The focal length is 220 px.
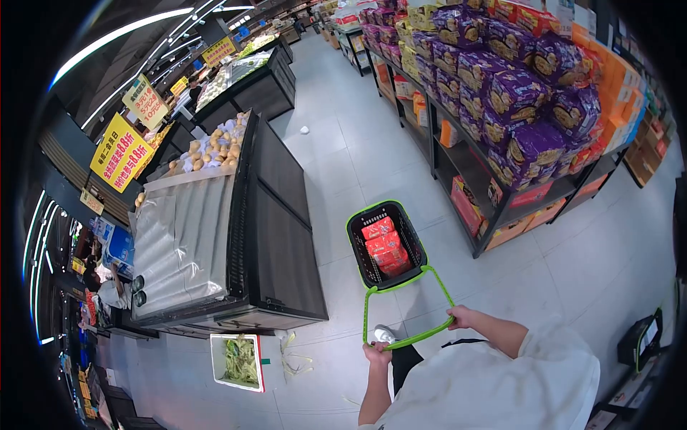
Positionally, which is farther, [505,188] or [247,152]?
[247,152]

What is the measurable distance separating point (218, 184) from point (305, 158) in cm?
188.0

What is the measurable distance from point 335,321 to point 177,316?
3.969 ft

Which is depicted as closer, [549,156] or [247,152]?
[549,156]

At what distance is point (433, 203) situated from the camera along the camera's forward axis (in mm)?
1826

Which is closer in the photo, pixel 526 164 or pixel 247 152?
pixel 526 164

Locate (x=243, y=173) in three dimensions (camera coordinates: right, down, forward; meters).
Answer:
(-0.705, -0.347, 1.204)

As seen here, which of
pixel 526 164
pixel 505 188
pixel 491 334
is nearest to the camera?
pixel 491 334

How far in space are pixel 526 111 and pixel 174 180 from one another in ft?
6.47

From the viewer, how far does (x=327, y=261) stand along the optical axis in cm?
180.8

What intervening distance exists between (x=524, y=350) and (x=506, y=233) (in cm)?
108.5

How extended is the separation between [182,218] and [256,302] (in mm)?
694

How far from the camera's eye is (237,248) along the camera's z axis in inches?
37.35

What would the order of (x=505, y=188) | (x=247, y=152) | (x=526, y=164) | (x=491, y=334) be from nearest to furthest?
(x=491, y=334)
(x=526, y=164)
(x=505, y=188)
(x=247, y=152)

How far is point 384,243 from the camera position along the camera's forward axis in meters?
1.38

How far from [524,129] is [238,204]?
133.0cm

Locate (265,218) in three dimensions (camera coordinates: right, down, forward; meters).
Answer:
(-0.562, -0.066, 1.263)

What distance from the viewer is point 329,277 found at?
179.4cm

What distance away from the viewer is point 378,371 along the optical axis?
0.55 m

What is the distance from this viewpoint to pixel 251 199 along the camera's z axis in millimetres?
1196

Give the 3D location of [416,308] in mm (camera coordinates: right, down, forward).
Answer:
(437, 582, 1505)

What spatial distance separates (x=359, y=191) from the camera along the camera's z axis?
2.13 meters

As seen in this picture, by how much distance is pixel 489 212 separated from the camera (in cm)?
105.5
